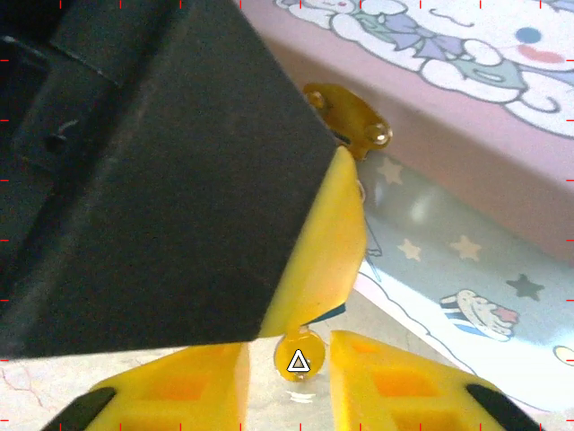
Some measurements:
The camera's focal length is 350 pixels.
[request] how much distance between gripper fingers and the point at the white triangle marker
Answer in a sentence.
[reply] The gap between the jaw tips and the point at the white triangle marker is about 0.4 cm.
